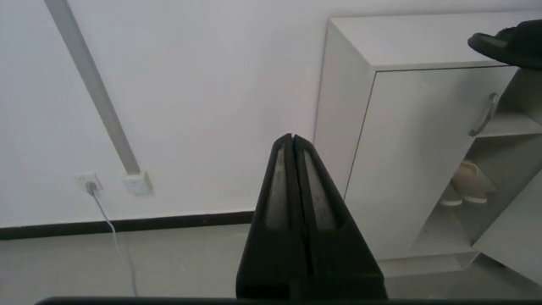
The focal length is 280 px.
**What's the depth of point 393,13 in this frame?
A. 2.563 m B. 5.302 m C. 0.599 m D. 1.239 m**
C

**Estimate depth: point 96,208.
A. 0.464 m B. 0.915 m**
B

**Identify the one closer to the camera: point 135,58 or point 400,139.
A. point 400,139 B. point 135,58**
A

**How far back from the lens is point 458,67?
A. 0.398 m B. 0.181 m C. 0.875 m**
A

**what depth is point 25,13 at
A. 0.543 m B. 0.064 m C. 0.130 m D. 0.266 m**
A

**If I'm looking through this camera, how far away is point 85,171?
A. 0.504 m B. 0.808 m**
B

**What's the length of the vector from point 135,58 to point 393,13?
A. 0.573 m B. 0.312 m C. 0.170 m**
A

